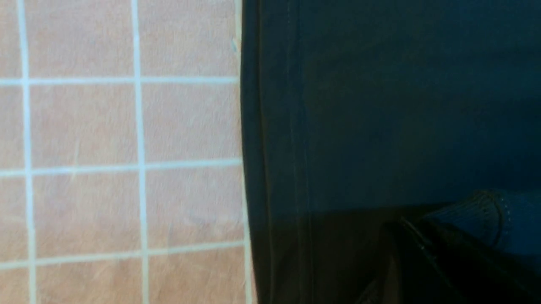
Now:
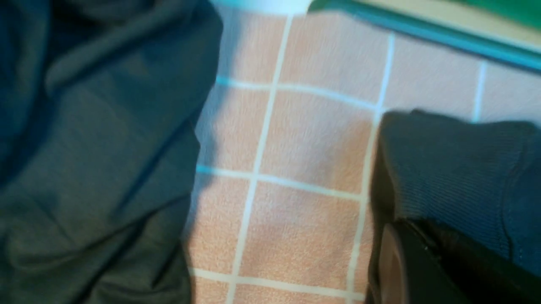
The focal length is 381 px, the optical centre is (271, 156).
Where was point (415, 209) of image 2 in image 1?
moved
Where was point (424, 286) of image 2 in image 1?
on the gripper
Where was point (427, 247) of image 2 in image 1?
on the gripper
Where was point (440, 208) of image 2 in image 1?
moved
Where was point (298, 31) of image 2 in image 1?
out of view
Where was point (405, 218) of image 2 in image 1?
on the gripper
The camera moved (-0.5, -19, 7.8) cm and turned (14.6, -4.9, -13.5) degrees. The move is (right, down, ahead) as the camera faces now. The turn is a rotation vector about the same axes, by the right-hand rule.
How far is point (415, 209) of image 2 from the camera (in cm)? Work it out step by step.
In image 1: it moved, so can't triangulate
Depth: about 12.0 cm
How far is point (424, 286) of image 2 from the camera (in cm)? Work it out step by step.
In image 1: it moves with the camera, so can't triangulate
Depth: about 8.6 cm
